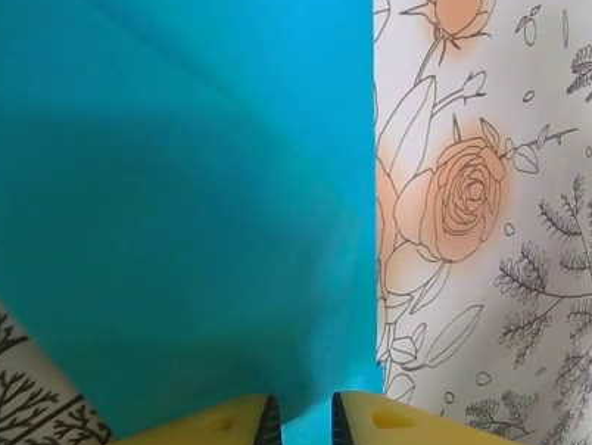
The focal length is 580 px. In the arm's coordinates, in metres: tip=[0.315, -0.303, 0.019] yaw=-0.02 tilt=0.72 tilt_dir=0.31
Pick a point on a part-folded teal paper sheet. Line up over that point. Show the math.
Part-folded teal paper sheet: at (111, 146)
Going straight down, the gripper lands at: (289, 406)
Gap right in the picture ~ -0.027 m
Gap up in the picture ~ 0.047 m
Picture right, in the arm's axes = (cos(yaw), sin(yaw)) = (cos(-0.02), sin(-0.02)) = (1.000, -0.020)
Picture up, in the arm's axes = (-sin(yaw), cos(yaw)) = (0.020, 1.000)
Move = gap right * picture right + gap up * picture up = -0.027 * (1.000, -0.020) + 0.047 * (0.020, 1.000) = (-0.026, 0.048) m
Target = tip + move = (0.315, -0.303) + (-0.026, 0.048) = (0.289, -0.255) m
Length of the move = sqrt((-0.026)**2 + 0.048**2) = 0.055 m
Lined up before moving (within 0.02 m)? 0.055 >= 0.02, so no
